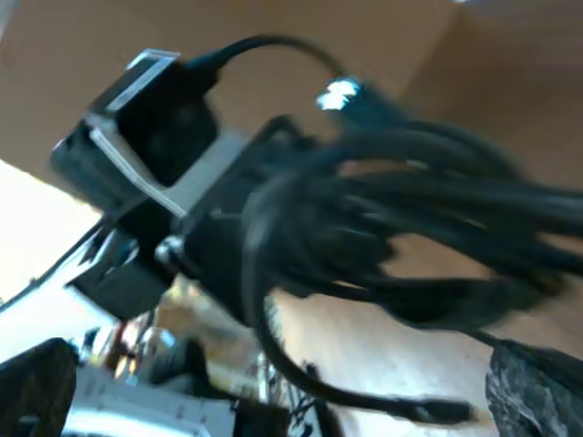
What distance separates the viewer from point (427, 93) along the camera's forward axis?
0.859 metres

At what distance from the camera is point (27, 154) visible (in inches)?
34.63

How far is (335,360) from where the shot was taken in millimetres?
695

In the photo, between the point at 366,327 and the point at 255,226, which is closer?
the point at 255,226

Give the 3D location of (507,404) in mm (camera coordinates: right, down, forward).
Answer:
(45, 39, 89)

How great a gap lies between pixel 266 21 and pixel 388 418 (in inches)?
29.90

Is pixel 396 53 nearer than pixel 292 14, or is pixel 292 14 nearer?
pixel 292 14

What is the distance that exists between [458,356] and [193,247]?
0.402 meters

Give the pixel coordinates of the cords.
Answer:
(453, 207)

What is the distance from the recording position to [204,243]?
0.637 ft

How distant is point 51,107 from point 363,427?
2.748ft

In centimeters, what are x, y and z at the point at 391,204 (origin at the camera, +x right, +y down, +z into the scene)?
(3.5, -0.5, 14.7)

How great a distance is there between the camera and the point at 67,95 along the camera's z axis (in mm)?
851

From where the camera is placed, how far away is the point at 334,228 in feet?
0.518

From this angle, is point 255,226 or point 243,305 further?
point 243,305

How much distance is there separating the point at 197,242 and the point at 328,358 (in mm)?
577

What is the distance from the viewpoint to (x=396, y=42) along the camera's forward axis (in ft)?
3.023

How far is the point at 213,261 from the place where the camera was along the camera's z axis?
20.1 centimetres
